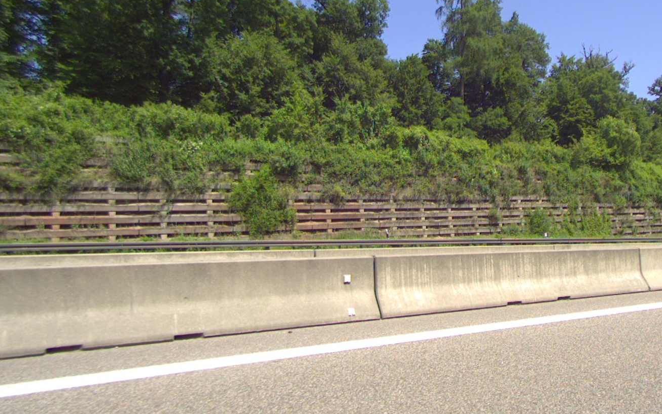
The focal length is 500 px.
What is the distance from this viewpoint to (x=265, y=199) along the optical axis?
30.0 metres

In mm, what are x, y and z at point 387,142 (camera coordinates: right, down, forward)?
(4075, -4419, 35551)

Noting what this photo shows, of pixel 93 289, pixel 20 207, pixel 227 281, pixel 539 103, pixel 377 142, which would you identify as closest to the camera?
pixel 93 289

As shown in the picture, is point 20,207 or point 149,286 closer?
point 149,286

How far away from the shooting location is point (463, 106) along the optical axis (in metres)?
59.8

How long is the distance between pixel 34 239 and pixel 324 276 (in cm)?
1925

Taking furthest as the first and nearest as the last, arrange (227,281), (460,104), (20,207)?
(460,104) > (20,207) > (227,281)

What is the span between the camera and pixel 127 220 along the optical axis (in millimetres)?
27162

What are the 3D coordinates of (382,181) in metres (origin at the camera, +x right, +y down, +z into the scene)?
(3.53, -1.68, 33.61)

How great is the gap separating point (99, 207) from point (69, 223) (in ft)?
5.09

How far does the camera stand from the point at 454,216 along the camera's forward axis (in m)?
35.6

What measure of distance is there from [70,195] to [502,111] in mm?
56898

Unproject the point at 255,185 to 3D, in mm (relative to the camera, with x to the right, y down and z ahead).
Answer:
(-4347, -1222, 29968)

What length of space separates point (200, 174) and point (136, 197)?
3.46 meters

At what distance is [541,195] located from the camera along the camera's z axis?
40.2m

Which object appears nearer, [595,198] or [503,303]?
[503,303]

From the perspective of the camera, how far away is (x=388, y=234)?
2959 cm

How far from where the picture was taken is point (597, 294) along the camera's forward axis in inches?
322

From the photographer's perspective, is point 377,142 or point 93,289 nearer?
point 93,289

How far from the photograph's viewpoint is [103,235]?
23.1m

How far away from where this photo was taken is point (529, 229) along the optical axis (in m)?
37.3

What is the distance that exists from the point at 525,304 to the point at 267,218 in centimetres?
2332

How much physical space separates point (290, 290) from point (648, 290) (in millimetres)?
6588
